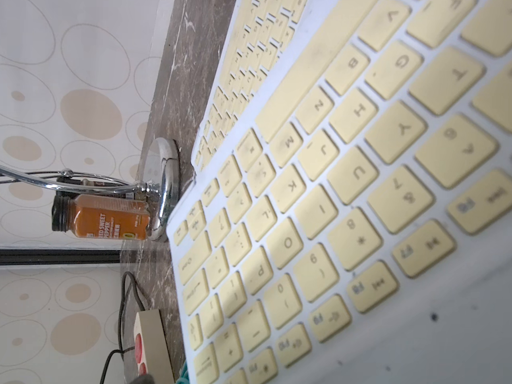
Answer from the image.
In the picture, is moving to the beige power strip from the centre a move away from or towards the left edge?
Towards
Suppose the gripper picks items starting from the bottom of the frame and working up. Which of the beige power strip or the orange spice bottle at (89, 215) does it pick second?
The orange spice bottle
